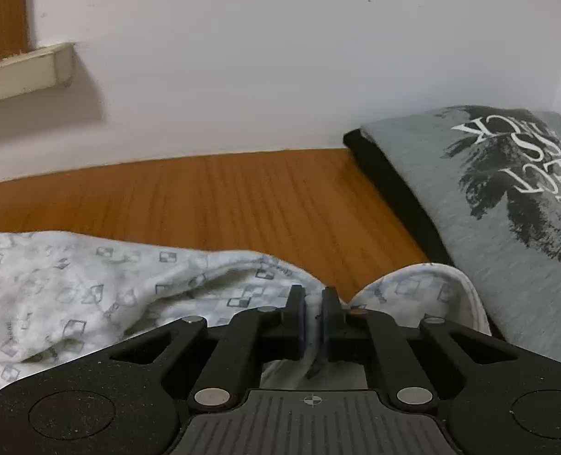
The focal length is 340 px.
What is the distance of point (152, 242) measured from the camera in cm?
20.3

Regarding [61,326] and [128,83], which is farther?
[128,83]

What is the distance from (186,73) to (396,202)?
0.189 m

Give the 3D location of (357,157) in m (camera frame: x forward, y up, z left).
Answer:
(0.285, 0.060, -0.065)

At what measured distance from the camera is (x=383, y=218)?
9.12 inches

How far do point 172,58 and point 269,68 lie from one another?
8.0 centimetres

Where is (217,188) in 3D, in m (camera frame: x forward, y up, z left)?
(0.253, 0.029, 0.047)

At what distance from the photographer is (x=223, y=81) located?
256 mm

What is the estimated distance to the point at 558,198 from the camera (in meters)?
0.174

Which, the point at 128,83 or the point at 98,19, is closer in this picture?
the point at 98,19

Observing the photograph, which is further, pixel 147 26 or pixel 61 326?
pixel 147 26

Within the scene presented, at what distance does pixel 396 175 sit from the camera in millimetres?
237

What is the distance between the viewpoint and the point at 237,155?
0.295m

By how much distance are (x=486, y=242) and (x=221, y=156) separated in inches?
8.60

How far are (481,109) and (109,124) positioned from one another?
0.338m

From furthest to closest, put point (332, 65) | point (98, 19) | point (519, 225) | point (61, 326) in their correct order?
1. point (332, 65)
2. point (98, 19)
3. point (519, 225)
4. point (61, 326)

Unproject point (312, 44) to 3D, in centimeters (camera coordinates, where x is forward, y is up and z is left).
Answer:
(25.2, 14.9, -2.4)

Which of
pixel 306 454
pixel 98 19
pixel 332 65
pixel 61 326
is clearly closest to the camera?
pixel 306 454

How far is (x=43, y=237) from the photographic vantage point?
17.3cm

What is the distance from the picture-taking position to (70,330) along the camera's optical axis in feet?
0.361

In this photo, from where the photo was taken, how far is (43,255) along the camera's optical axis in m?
0.161

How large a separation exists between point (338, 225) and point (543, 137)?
221mm

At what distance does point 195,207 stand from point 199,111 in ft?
0.289
